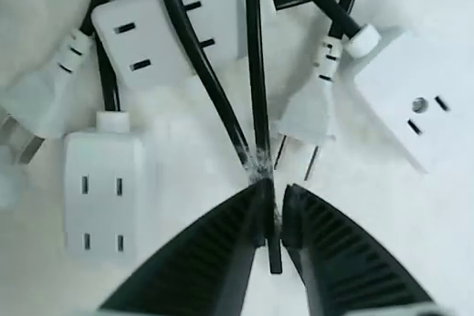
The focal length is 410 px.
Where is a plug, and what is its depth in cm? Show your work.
Location: (108, 169)
Edges: (109, 112), (109, 260)
Apparent size = 260 − 112 = 148 px
Real size ≈ 5.6 cm
Depth = focal length × real size / apparent size = 410 × 5.6 / 148 = 15.5 cm
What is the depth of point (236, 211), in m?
0.119
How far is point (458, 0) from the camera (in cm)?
15.6
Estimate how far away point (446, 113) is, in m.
0.154
